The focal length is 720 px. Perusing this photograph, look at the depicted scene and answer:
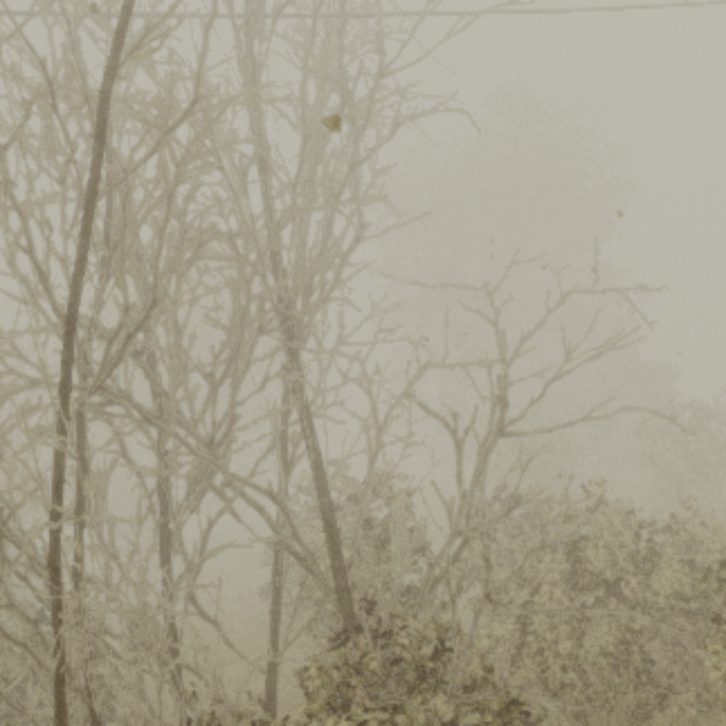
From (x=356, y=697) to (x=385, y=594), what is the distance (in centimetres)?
256

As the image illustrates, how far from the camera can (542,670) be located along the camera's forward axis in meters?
8.78

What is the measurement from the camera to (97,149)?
183 inches

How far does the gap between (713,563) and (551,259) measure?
85.7 feet

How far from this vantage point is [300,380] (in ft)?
24.5

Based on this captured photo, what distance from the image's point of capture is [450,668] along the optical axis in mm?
8077

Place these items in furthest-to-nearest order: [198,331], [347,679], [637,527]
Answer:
[198,331] → [637,527] → [347,679]

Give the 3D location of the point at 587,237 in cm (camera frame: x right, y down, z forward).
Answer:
(1049, -589, 3163)

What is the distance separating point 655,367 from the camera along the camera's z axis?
28.2 metres

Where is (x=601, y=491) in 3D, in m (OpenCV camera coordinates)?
(3.39, 1.76, 9.89)

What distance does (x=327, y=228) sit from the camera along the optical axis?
8.18 metres

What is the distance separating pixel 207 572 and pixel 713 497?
17.4 m

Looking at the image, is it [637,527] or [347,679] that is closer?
[347,679]

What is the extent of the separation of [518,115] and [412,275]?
8599 millimetres

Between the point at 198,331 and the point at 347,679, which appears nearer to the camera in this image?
the point at 347,679

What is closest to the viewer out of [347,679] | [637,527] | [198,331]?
[347,679]

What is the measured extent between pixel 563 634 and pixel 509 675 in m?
0.80

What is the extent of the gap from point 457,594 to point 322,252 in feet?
12.7

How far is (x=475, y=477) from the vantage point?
785cm

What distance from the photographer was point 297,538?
7570 mm

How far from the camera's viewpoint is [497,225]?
1269 inches
